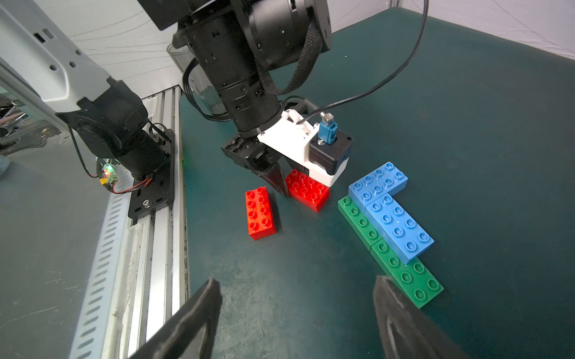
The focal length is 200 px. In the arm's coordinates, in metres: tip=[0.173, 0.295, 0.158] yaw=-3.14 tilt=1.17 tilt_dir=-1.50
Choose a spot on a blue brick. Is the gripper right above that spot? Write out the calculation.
Blue brick: at (404, 234)
Spot straight below the gripper: (311, 330)
Error right in the picture ≈ 0.105 m
Error up in the picture ≈ 0.074 m
Picture right, in the arm's axes = (cos(yaw), sin(yaw)) = (cos(-3.14), sin(-3.14)) = (-1.000, -0.002)
Picture up, in the arm's axes = (-sin(yaw), cos(yaw)) = (0.002, -1.000)
Move = error right × picture right + error up × picture up = 0.105 × (-1.000, -0.002) + 0.074 × (0.002, -1.000) = (-0.105, -0.074) m
Goal = tip + move = (0.173, 0.295) + (-0.105, -0.074) = (0.068, 0.221) m
Length of the move = √((-0.105)² + (-0.074)²) = 0.128 m
Lined up (within 0.02 m)? 0.128 ≥ 0.02, so no
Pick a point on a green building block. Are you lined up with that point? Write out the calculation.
Green building block: at (418, 283)
Spot straight below the gripper: (311, 330)
Error right in the picture ≈ 0.112 m
Error up in the picture ≈ 0.035 m
Picture right, in the arm's axes = (cos(yaw), sin(yaw)) = (cos(-3.14), sin(-3.14)) = (-1.000, -0.002)
Picture up, in the arm's axes = (-sin(yaw), cos(yaw)) = (0.002, -1.000)
Move = error right × picture right + error up × picture up = 0.112 × (-1.000, -0.002) + 0.035 × (0.002, -1.000) = (-0.112, -0.035) m
Goal = tip + move = (0.173, 0.295) + (-0.112, -0.035) = (0.061, 0.260) m
Length of the move = √((-0.112)² + (-0.035)²) = 0.117 m
Lined up (within 0.02 m)? 0.117 ≥ 0.02, so no
